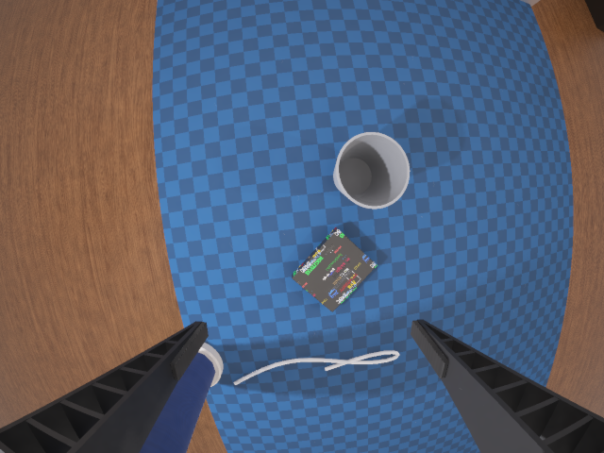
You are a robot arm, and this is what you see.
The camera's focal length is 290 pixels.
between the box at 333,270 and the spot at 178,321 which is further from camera spot at 178,321
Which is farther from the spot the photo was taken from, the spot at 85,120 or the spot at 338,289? spot at 85,120
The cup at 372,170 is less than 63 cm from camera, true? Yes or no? Yes
